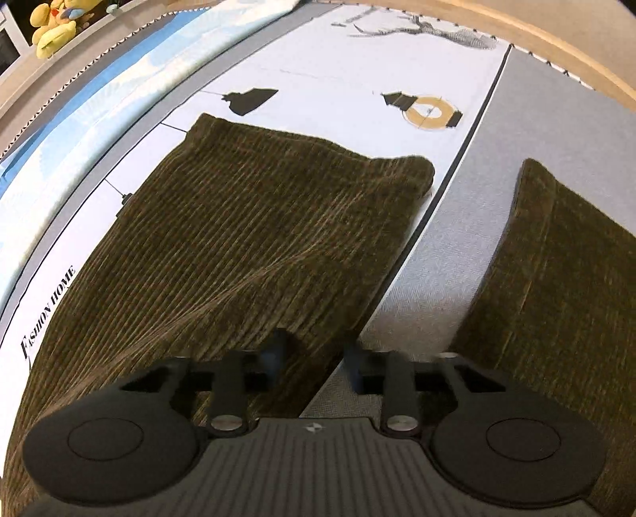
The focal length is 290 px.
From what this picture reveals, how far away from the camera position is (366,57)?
0.300 m

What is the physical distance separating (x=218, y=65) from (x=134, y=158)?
0.197m

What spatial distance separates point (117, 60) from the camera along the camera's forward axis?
540mm

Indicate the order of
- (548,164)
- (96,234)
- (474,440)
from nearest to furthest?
(474,440) → (548,164) → (96,234)

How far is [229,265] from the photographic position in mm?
168

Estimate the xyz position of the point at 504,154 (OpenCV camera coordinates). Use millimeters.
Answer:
(166, -96, 208)

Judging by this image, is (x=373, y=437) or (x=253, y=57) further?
(x=253, y=57)

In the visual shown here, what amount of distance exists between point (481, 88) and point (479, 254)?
0.222 metres

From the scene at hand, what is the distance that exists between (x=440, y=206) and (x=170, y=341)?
0.194 meters

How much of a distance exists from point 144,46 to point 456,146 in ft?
2.667

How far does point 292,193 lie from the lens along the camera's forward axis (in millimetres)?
210

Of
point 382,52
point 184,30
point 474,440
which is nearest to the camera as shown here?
point 474,440

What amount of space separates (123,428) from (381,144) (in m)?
0.246

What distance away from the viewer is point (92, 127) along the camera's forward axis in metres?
0.341

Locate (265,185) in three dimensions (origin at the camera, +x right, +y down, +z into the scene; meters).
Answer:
(-0.036, -0.058, 0.213)

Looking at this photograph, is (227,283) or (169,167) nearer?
(227,283)

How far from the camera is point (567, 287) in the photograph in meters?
0.144

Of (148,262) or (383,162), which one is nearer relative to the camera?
(148,262)

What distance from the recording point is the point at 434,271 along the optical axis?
0.175m

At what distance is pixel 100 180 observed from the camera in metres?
0.276

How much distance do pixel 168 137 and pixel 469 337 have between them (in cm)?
33.8

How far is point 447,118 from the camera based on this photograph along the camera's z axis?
0.234m

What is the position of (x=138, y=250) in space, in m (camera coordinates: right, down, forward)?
(-0.121, -0.010, 0.179)
